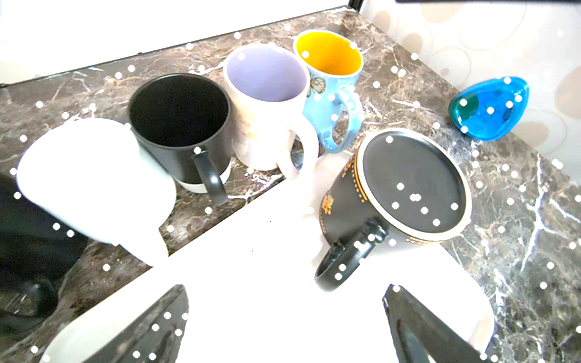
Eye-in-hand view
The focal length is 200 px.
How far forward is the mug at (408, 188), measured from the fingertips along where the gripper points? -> 8.7 centimeters.
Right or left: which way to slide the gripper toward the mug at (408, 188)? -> Right.
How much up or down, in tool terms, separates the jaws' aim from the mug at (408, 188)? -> Up: 0.7 centimeters.
